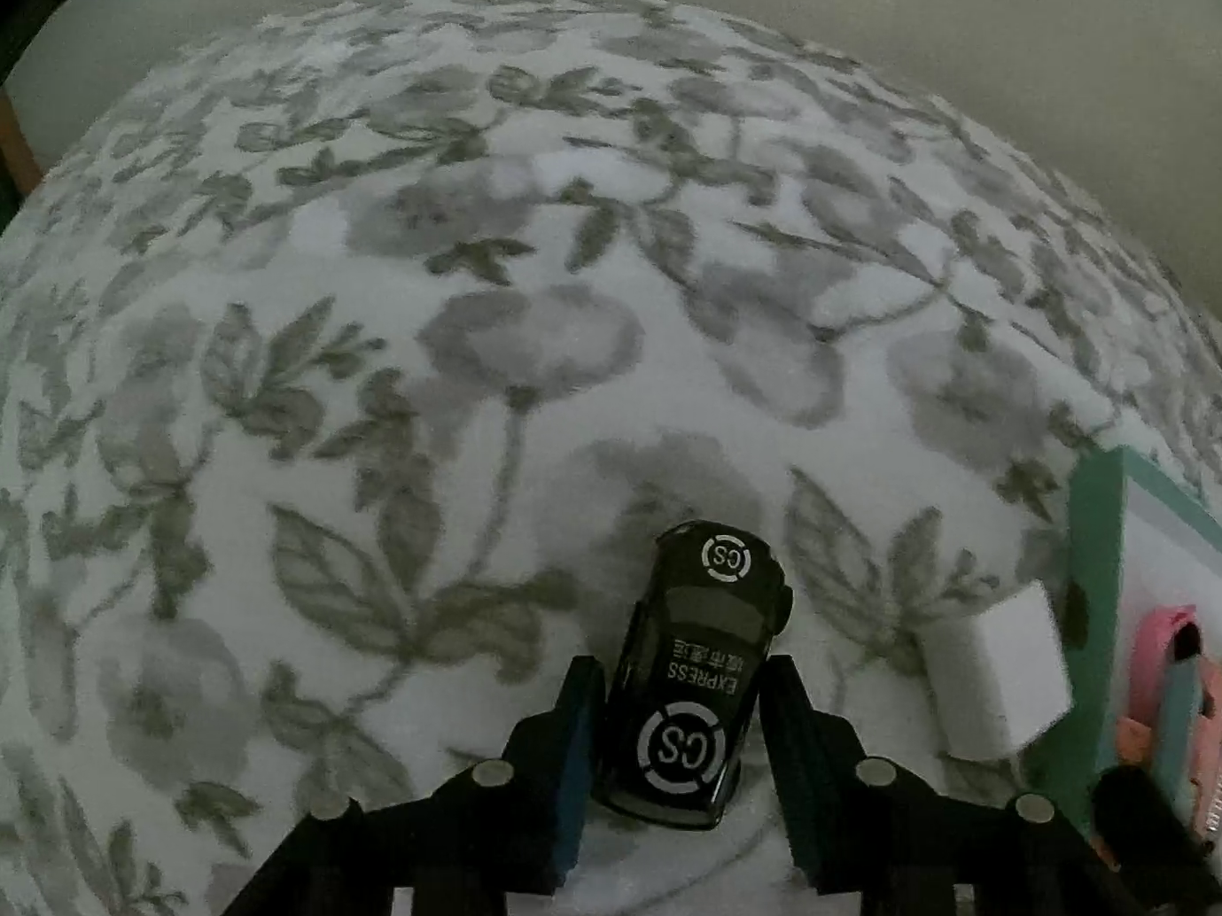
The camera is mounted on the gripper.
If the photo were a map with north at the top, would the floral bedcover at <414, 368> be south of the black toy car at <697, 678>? no
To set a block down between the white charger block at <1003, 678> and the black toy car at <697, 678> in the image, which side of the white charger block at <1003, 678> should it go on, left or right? left
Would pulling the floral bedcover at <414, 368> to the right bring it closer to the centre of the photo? yes
